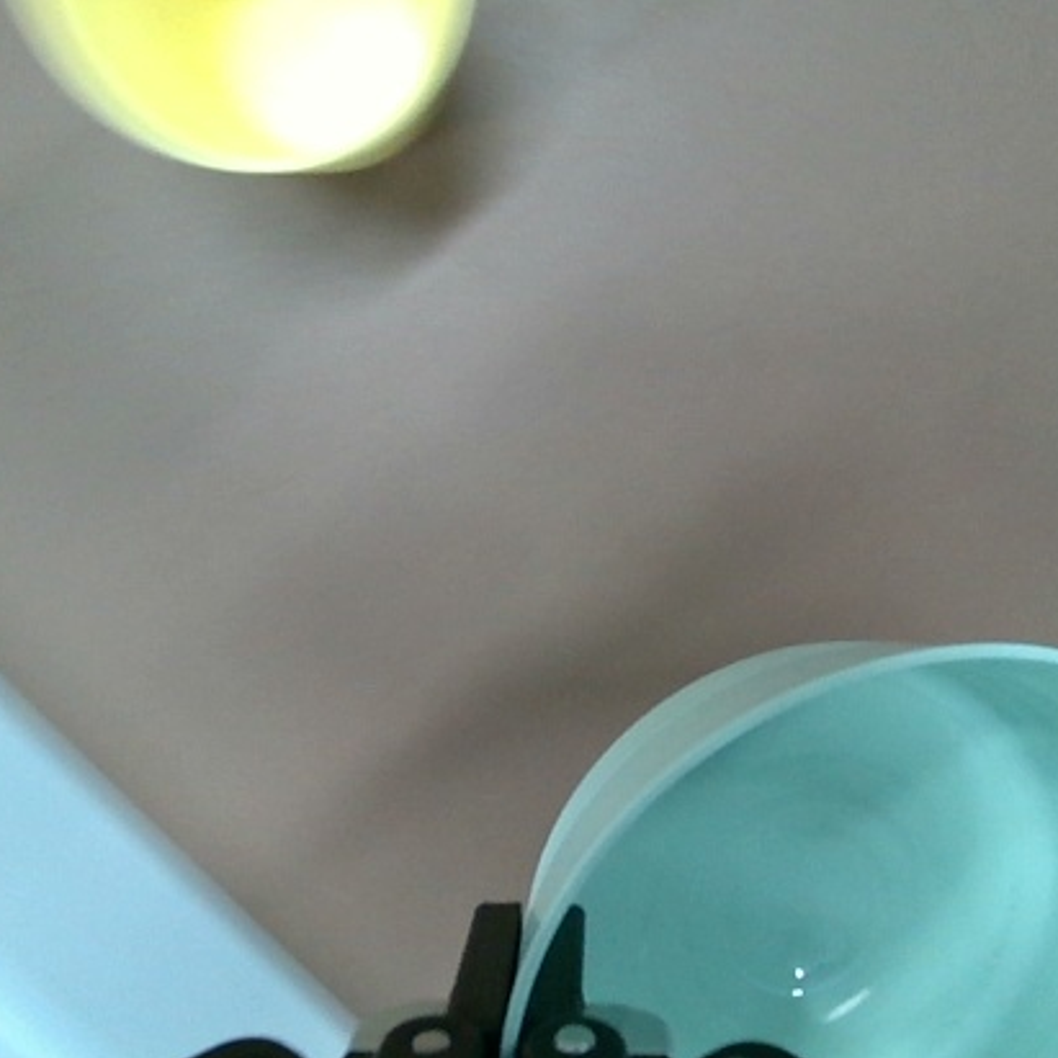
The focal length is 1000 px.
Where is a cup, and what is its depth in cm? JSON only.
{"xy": [225, 60], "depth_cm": 23.9}
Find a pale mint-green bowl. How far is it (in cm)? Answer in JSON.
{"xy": [984, 876], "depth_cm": 19.6}
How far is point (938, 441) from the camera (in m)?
0.294
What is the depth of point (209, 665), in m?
0.297
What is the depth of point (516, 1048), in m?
0.125
